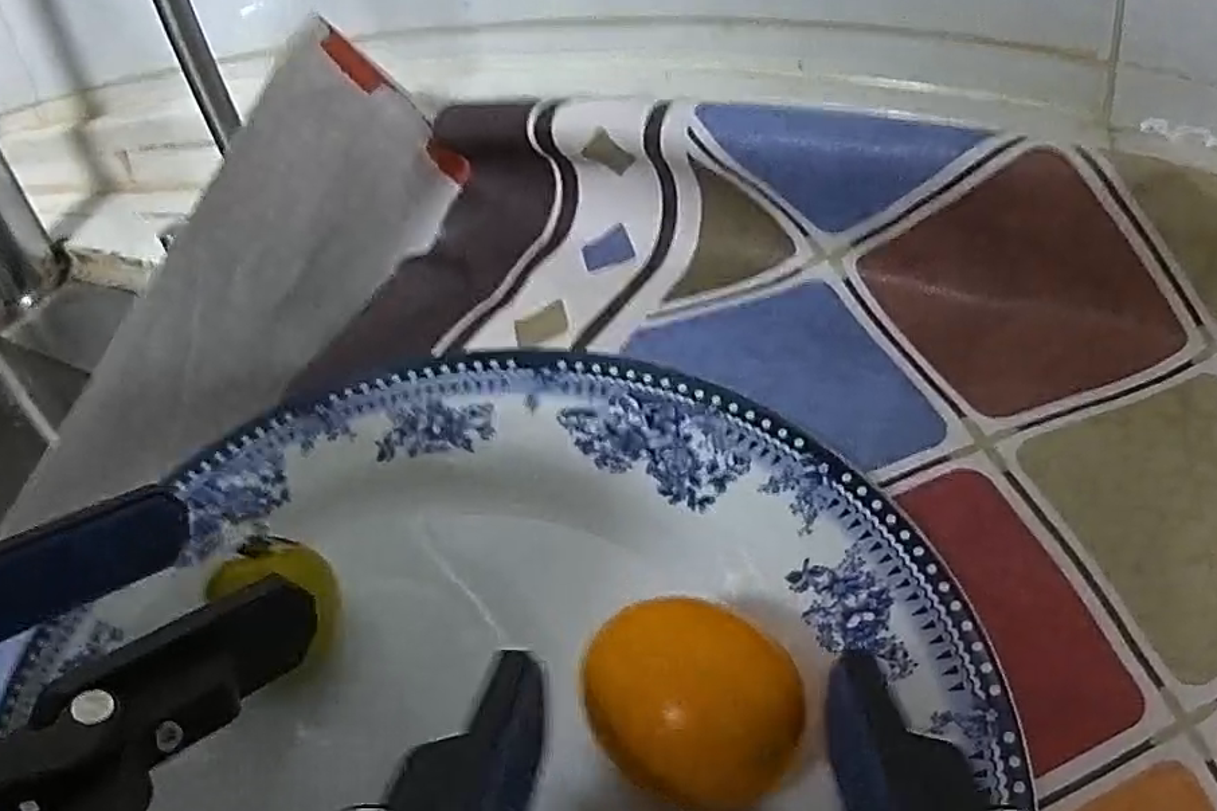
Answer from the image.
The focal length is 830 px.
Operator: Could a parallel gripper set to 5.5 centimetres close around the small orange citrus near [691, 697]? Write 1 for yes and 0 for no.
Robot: 1
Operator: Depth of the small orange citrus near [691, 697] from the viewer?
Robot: 11 centimetres
